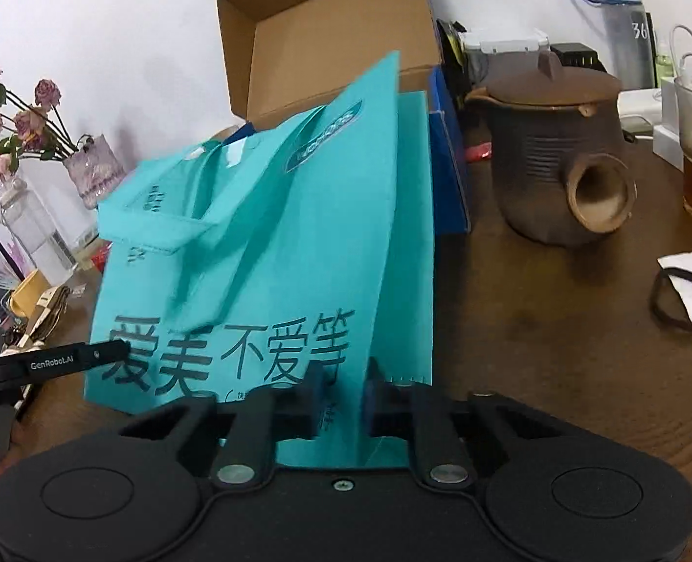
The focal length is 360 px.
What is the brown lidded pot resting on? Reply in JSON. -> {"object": "brown lidded pot", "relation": "on", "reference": "dark brown table"}
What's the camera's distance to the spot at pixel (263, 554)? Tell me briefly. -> Maybe 3.8 cm.
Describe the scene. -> A teal bag with dark Chinese lettering stands on a dark brown table in front of an open cardboard box. A brown lidded pot is to the right, and dried-looking flowers in a vase are to the left. Black gripper parts show along the bottom of the view.
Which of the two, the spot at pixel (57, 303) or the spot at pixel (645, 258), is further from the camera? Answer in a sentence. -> The spot at pixel (57, 303) is further.
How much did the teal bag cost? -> I can't tell the bag's price from the photo.
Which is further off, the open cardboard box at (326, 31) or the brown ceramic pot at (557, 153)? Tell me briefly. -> the open cardboard box
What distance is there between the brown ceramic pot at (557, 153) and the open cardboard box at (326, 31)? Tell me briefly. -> Roughly 39.7 cm.
